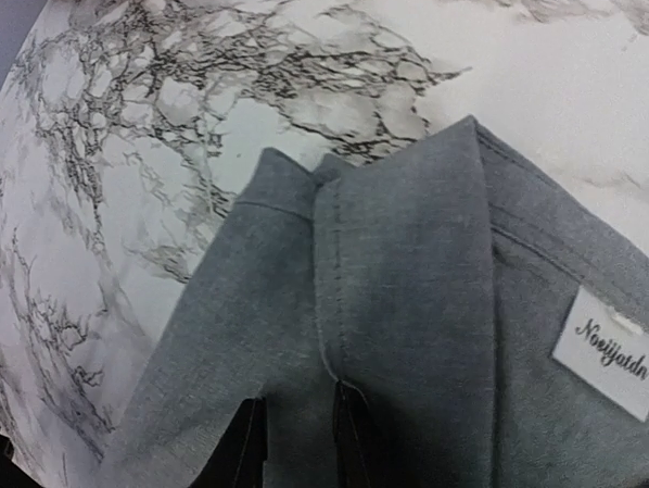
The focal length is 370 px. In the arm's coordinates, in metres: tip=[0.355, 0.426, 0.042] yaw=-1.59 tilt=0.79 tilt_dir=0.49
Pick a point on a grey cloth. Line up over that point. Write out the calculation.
Grey cloth: pixel (416, 276)
Spot straight below the gripper: (316, 402)
Offset right in the image ≈ 0.030 m
Offset up in the image ≈ 0.038 m
Image right, in the arm's axes = (cos(yaw), sin(yaw)) = (cos(-1.59), sin(-1.59)) = (-0.019, -1.000)
Image up, in the arm's axes = (-sin(yaw), cos(yaw)) = (1.000, -0.019)
Move = offset right · image right + offset up · image up = 0.030 · (-0.019, -1.000) + 0.038 · (1.000, -0.019) = (0.037, -0.031) m
Target = tip + move = (0.355, 0.426) + (0.037, -0.031) = (0.392, 0.395) m
Length of the move = √(0.037² + (-0.031)²) = 0.048 m
Lined up already (within 0.02 m)? 0.048 ≥ 0.02, so no
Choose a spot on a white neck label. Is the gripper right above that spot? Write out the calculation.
White neck label: pixel (603, 347)
Spot straight below the gripper: (316, 402)
Offset right in the image ≈ 0.090 m
Offset up in the image ≈ 0.011 m
Image right, in the arm's axes = (cos(yaw), sin(yaw)) = (cos(-1.59), sin(-1.59)) = (-0.019, -1.000)
Image up, in the arm's axes = (-sin(yaw), cos(yaw)) = (1.000, -0.019)
Move = offset right · image right + offset up · image up = 0.090 · (-0.019, -1.000) + 0.011 · (1.000, -0.019) = (0.009, -0.090) m
Target = tip + move = (0.355, 0.426) + (0.009, -0.090) = (0.364, 0.336) m
Length of the move = √(0.009² + (-0.090)²) = 0.090 m
Lined up (within 0.02 m)? 0.090 ≥ 0.02, so no
